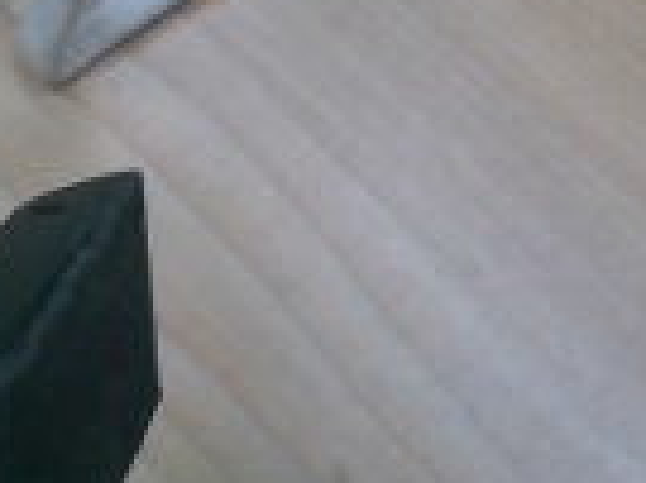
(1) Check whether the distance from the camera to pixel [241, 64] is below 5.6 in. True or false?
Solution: false
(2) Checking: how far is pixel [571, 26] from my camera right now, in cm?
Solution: about 20.0 cm
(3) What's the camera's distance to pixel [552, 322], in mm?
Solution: about 175 mm
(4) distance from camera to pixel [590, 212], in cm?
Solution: about 18.5 cm
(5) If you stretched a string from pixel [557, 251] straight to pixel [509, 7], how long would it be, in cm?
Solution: about 5.2 cm
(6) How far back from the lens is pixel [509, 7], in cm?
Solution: about 20.0 cm
